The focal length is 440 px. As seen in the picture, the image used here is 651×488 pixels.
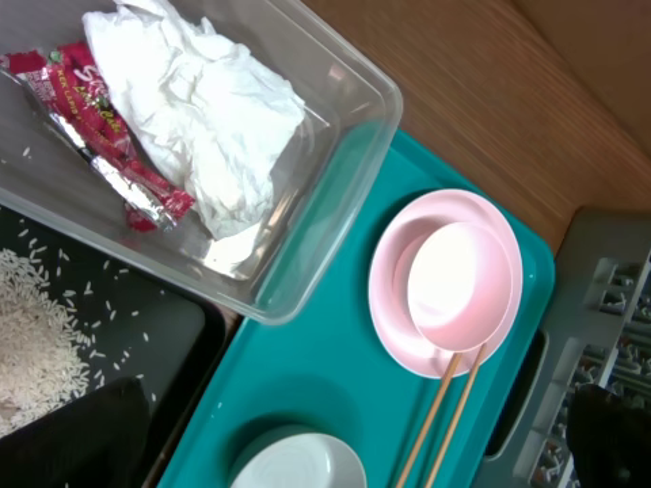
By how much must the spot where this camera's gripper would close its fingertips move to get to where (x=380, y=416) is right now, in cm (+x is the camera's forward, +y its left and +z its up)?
(33.1, -4.8, -13.5)

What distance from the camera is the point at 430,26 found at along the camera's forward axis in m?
0.43

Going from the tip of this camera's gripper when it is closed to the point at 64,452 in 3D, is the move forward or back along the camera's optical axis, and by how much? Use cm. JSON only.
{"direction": "back", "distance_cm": 2.2}

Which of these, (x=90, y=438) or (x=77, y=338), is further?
(x=77, y=338)

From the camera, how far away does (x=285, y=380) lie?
0.39 m

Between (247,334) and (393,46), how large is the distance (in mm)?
300

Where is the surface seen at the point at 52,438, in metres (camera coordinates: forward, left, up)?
(0.071, 0.042, -0.030)

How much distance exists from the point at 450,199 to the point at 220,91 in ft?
0.76

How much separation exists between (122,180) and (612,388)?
59.2 centimetres

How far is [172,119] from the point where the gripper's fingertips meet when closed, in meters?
0.28

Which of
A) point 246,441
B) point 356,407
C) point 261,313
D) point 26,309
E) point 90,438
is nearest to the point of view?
point 90,438

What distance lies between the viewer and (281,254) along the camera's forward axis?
1.218ft

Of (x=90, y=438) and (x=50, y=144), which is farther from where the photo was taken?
(x=50, y=144)

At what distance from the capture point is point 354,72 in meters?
0.30

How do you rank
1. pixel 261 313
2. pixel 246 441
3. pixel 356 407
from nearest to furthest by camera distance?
pixel 261 313 < pixel 246 441 < pixel 356 407

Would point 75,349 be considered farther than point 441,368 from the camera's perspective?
No

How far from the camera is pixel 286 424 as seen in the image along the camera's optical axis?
39.3 centimetres

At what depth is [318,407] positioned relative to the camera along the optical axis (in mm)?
403

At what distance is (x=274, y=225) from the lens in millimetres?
377

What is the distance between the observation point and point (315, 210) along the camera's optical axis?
1.165 feet

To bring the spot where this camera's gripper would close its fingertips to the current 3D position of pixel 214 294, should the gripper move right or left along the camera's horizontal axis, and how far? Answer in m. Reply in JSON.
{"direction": "left", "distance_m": 0.074}

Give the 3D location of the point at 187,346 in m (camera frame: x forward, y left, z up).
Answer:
(0.359, 0.108, -0.081)

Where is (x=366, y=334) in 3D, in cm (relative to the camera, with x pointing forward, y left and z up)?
(41.7, -4.0, -8.6)

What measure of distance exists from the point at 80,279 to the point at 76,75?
0.14 meters

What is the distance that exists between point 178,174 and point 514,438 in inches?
16.31

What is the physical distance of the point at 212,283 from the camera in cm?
35.3

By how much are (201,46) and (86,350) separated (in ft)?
0.77
